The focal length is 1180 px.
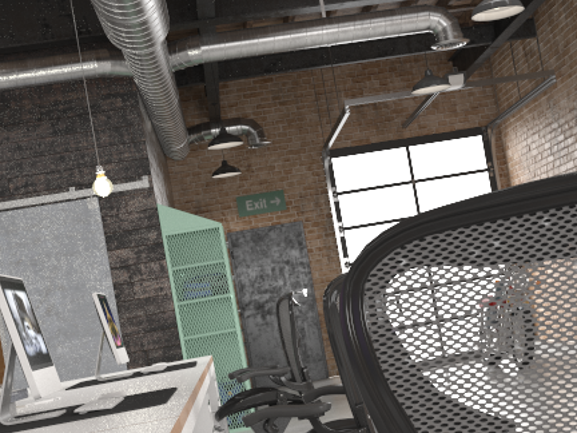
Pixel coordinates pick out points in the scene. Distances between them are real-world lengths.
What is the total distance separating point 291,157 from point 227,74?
268 cm

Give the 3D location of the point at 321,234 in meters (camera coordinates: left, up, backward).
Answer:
(-0.44, -0.24, -15.70)

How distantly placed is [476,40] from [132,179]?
15.8 feet

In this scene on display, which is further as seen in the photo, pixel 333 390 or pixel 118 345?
pixel 118 345

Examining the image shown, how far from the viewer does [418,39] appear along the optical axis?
44.1 ft

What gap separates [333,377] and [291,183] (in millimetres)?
2607

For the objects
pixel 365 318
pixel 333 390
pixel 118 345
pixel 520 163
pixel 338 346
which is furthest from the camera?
pixel 520 163

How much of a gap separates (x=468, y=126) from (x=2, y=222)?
7399 millimetres

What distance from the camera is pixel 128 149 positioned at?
1063cm

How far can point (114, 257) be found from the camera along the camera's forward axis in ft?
34.6

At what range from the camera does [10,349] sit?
157 inches

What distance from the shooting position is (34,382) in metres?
3.82

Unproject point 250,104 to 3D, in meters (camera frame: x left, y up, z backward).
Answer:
(0.48, 1.46, -15.81)

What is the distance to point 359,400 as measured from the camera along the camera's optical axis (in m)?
3.84

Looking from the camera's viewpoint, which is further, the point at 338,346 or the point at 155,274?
the point at 155,274

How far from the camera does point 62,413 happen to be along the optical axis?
4035 mm

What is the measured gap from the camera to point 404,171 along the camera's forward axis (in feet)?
52.0

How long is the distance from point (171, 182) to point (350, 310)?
1443cm

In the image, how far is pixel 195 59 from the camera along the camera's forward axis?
10145mm

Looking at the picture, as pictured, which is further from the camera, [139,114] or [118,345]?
[139,114]

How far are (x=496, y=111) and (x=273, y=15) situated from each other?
613 cm

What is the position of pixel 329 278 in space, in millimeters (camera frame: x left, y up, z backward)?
(-541, -821, -15657)

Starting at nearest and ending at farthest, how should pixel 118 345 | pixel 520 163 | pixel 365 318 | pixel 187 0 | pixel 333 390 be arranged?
pixel 365 318 < pixel 333 390 < pixel 118 345 < pixel 187 0 < pixel 520 163
